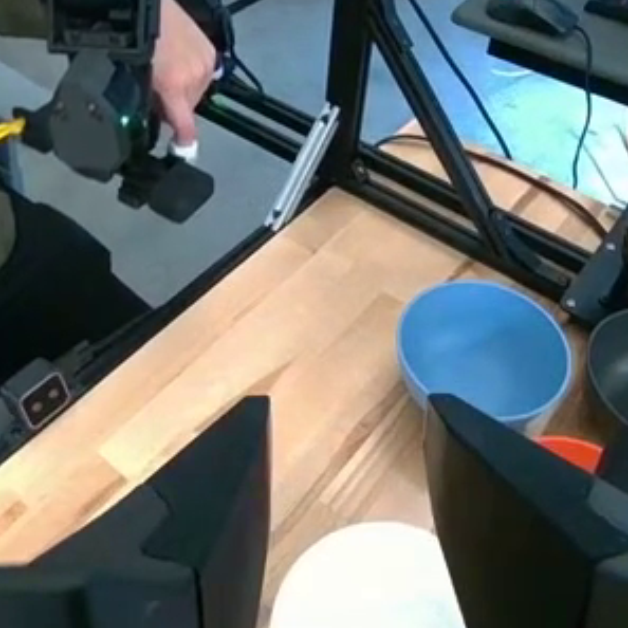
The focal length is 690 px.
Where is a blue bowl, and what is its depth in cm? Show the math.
Pixel: (483, 349)
Edge pixels: (398, 331), (568, 371)
Span in pixels = √((568 - 398)² + (371 - 331)²) = 175 px
Real span ≈ 14.9 cm
Distance from the camera = focal length × real span / span in pixels = 690 × 14.9 / 175 = 58.7 cm
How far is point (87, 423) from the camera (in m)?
0.610
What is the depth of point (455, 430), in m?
0.090
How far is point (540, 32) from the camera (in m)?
0.956
